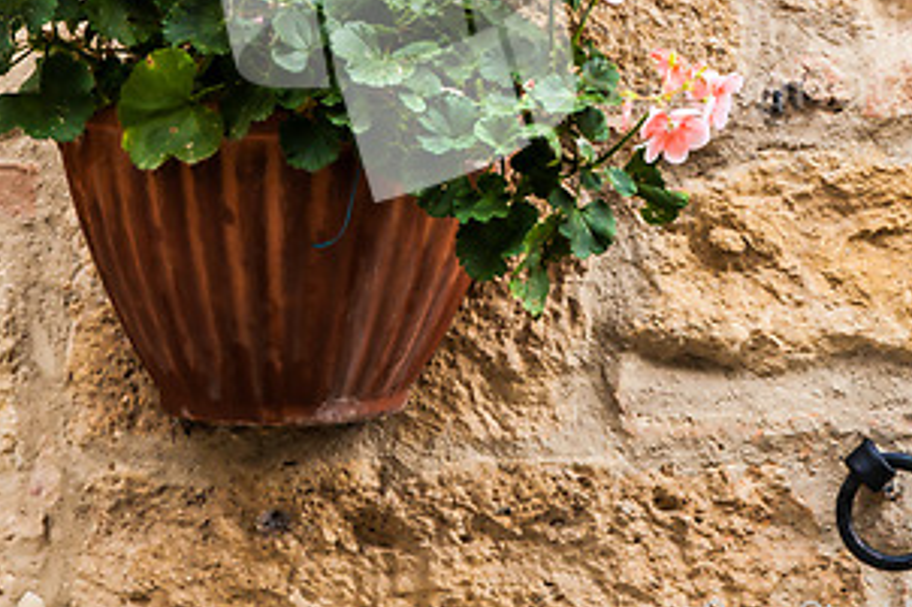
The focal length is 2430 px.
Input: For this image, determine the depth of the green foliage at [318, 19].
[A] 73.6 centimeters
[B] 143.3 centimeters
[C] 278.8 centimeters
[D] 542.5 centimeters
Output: B
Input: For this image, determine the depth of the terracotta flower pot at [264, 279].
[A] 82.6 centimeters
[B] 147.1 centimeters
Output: B
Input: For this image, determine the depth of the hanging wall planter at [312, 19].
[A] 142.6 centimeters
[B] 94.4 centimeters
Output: A
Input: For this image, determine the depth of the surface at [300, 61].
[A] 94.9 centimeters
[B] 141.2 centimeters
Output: B
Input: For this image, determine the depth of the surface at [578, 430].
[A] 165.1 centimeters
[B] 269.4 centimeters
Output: A
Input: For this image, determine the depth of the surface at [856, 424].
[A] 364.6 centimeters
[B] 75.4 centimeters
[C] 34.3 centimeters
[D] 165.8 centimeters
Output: D
